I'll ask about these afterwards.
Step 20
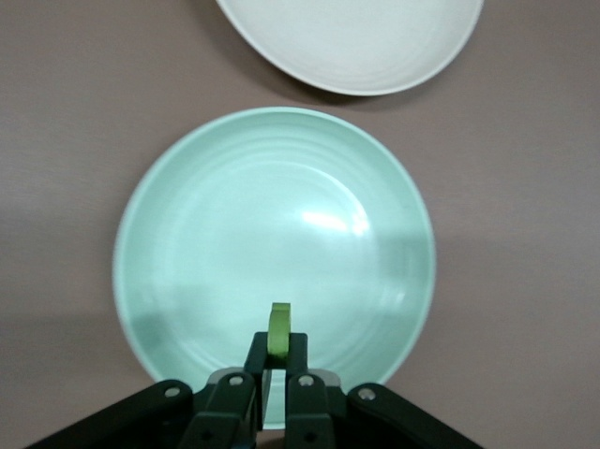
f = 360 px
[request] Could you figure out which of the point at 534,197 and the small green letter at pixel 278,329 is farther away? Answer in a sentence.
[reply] In this photo, of the point at 534,197 and the small green letter at pixel 278,329, the more distant one is the point at 534,197.
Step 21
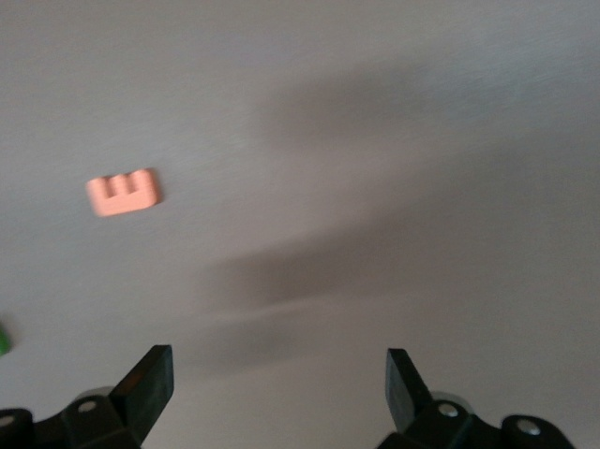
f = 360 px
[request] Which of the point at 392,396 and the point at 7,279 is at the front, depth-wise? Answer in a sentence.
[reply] In the comparison between the point at 392,396 and the point at 7,279, the closer to the camera is the point at 392,396.
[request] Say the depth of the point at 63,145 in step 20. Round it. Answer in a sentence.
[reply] Looking through the camera, the point at 63,145 in step 20 is about 8 inches away.
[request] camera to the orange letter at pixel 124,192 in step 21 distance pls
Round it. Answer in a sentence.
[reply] The distance from the camera to the orange letter at pixel 124,192 in step 21 comes out to 8 inches.
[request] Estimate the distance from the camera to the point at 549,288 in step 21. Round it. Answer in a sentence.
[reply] The distance between the lens and the point at 549,288 in step 21 is 8 inches.
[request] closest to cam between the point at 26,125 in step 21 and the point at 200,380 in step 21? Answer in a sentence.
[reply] Between the point at 26,125 in step 21 and the point at 200,380 in step 21, the one that comes first in depth is the point at 26,125 in step 21.
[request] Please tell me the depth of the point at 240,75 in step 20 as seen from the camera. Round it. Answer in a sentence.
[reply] The camera is separated from the point at 240,75 in step 20 by 9 inches.
